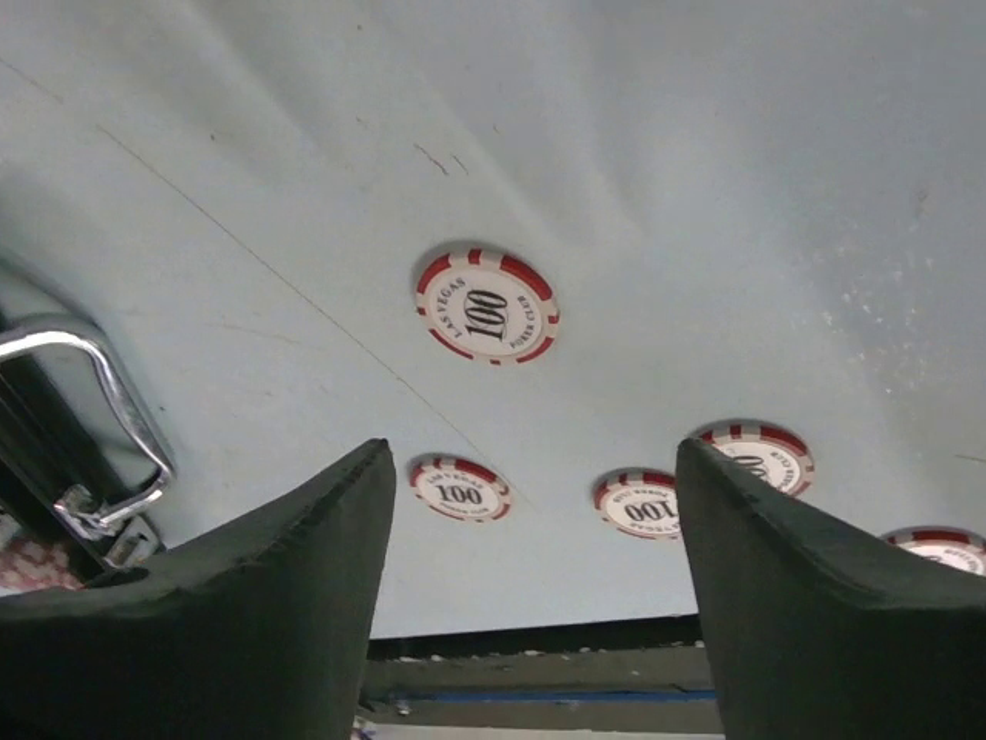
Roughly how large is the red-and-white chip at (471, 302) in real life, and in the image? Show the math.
Physical size ~ 4.0 cm
Endpoints: (416, 289), (558, 323)
Size in pixels = sqrt((558 - 416)**2 + (323 - 289)**2) = 146 px
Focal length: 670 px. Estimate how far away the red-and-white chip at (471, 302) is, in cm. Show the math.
Depth = focal length * physical size / size in pixels = 670 * 4.0 / 146 = 18.4 cm
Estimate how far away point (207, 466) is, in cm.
29.0
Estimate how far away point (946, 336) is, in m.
0.160
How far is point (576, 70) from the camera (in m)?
0.131
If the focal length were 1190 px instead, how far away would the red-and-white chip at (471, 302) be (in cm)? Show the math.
Depth = focal length * physical size / size in pixels = 1190 * 4.0 / 146 = 32.6 cm
